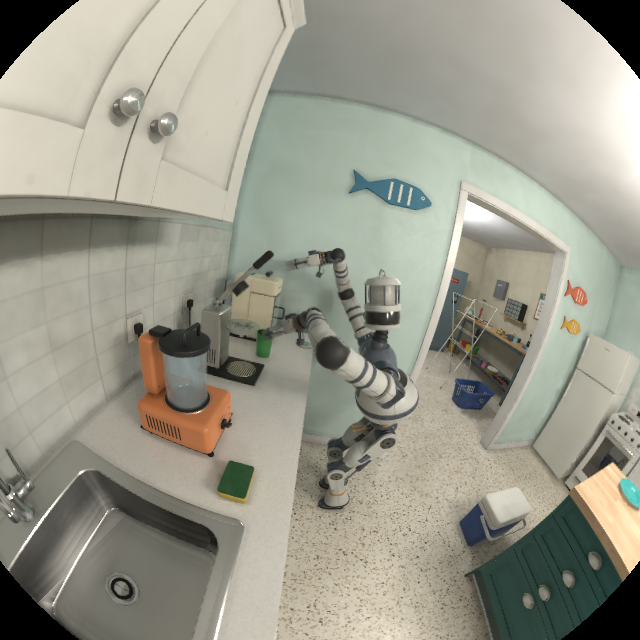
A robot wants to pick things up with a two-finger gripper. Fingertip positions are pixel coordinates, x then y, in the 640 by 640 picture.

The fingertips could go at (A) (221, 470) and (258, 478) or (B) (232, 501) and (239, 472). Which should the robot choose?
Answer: A

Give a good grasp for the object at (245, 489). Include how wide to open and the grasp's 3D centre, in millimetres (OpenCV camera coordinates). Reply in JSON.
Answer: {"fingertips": [[219, 478], [254, 488]], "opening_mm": 86, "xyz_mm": [-190, 374, 440]}

